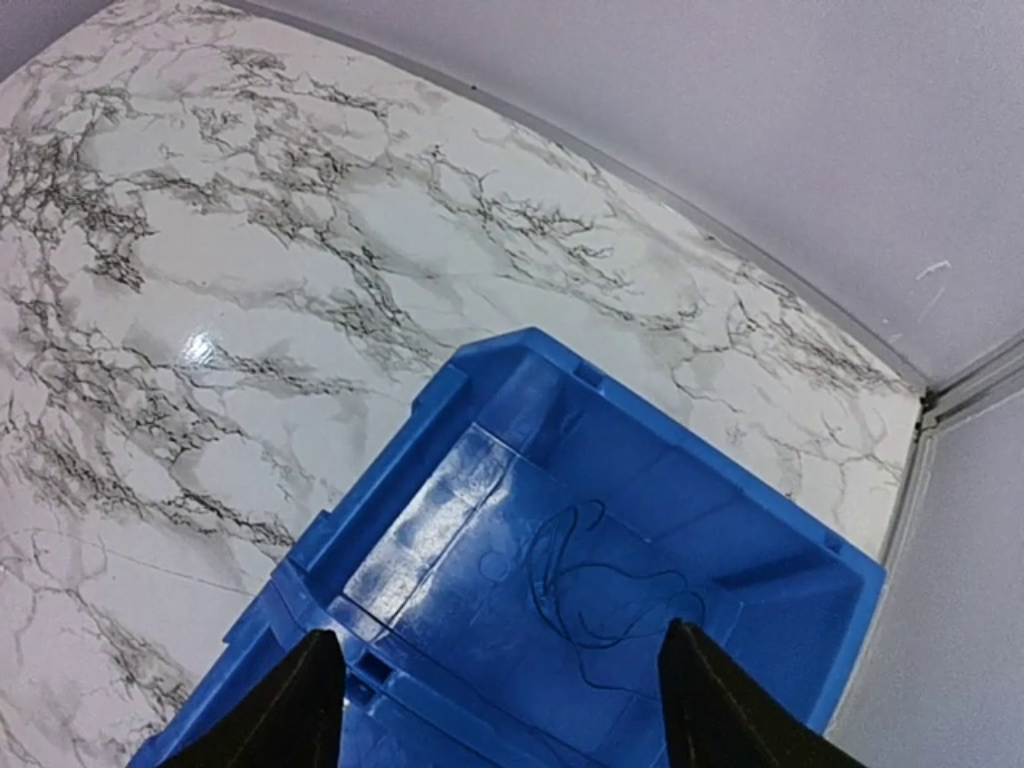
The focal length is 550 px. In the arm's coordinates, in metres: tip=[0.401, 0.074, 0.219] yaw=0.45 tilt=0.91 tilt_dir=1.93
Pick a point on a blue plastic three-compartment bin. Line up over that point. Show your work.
Blue plastic three-compartment bin: pixel (500, 576)
Where the gripper would land: (460, 639)
Gap right in the picture ≈ 0.021 m
Gap up in the picture ≈ 0.035 m
Picture right, in the arm's axes = (cos(yaw), sin(yaw)) = (cos(0.45), sin(0.45)) = (0.900, 0.435)
Picture up, in the arm's axes = (-sin(yaw), cos(yaw)) = (-0.435, 0.900)
Move = gap right × picture right + gap up × picture up = 0.021 × (0.900, 0.435) + 0.035 × (-0.435, 0.900) = (0.004, 0.041) m
Target = tip + move = (0.401, 0.074) + (0.004, 0.041) = (0.405, 0.115) m
Length of the move = √(0.004² + 0.041²) = 0.041 m
Already lined up (within 0.02 m)? 0.041 ≥ 0.02, so no
